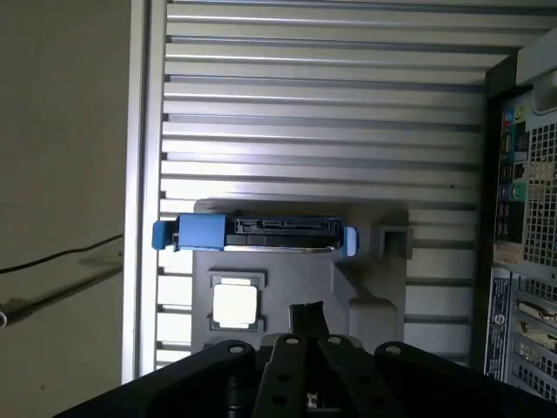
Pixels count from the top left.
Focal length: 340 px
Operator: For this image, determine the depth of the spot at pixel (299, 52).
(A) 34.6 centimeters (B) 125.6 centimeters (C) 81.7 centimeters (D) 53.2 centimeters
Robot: A
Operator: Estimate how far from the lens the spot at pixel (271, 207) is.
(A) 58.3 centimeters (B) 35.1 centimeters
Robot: B
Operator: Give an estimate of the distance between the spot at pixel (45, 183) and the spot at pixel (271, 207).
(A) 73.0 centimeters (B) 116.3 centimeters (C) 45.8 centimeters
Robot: B
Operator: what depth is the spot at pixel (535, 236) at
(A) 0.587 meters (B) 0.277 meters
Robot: B
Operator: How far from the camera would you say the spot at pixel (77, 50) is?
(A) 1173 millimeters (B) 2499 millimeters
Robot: A
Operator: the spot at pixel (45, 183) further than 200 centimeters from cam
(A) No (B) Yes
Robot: A
